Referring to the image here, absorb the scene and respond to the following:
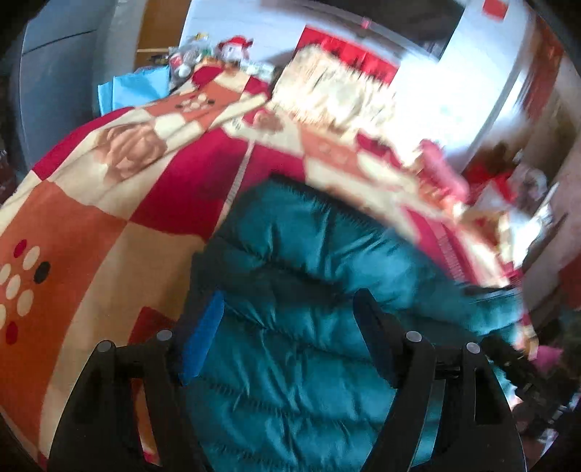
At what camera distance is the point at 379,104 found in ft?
2.67

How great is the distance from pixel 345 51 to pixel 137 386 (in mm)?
1267

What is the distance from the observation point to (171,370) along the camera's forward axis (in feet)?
0.19

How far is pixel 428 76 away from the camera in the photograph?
720 mm

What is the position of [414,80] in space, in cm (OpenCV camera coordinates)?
(62.6, -77.3, 76.4)

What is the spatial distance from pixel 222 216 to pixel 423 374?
0.28 meters

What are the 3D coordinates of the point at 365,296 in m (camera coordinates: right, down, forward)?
(0.038, 0.029, 0.102)

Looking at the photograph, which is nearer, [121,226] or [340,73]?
[121,226]

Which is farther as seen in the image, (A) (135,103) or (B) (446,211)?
(B) (446,211)

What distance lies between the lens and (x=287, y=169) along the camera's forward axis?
43.7 centimetres

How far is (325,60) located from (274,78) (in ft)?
0.81

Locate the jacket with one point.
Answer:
(297, 289)

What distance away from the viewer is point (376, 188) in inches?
20.09

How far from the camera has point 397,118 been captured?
2.753ft

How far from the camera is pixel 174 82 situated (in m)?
0.65

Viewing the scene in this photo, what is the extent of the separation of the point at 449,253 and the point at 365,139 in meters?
0.57

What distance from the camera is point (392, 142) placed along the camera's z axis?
83.9 cm
